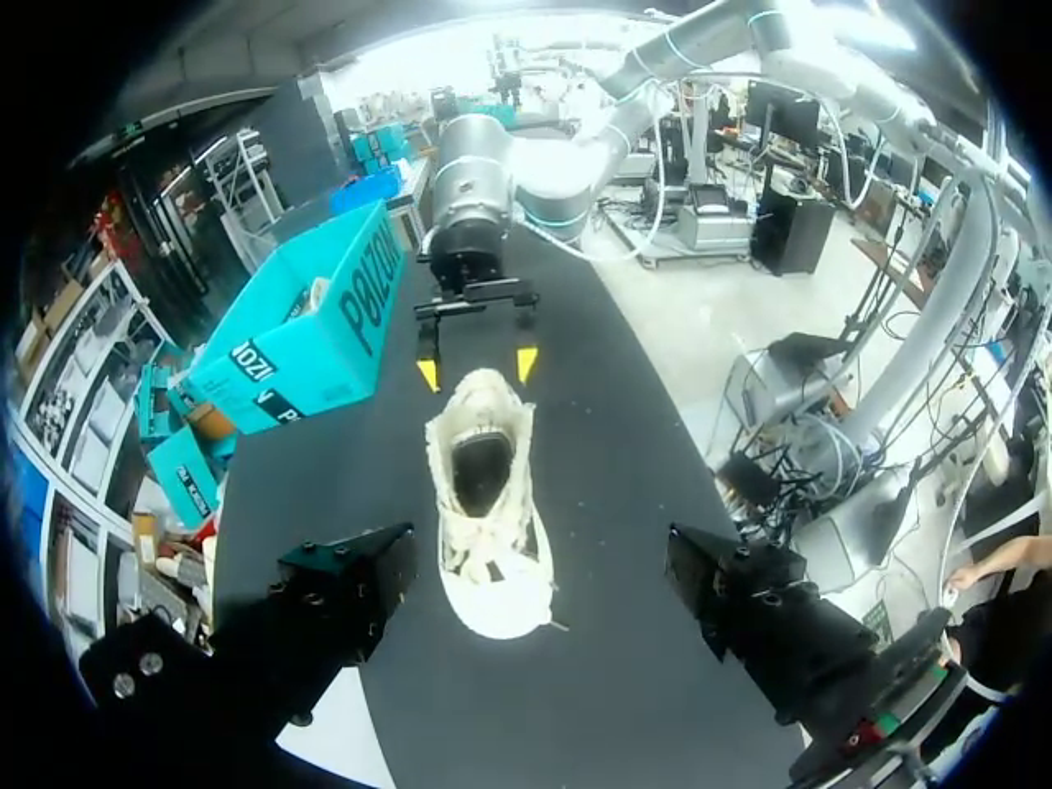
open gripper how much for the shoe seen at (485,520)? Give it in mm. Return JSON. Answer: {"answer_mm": 72}
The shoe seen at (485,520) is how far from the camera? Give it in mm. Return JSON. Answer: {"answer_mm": 237}
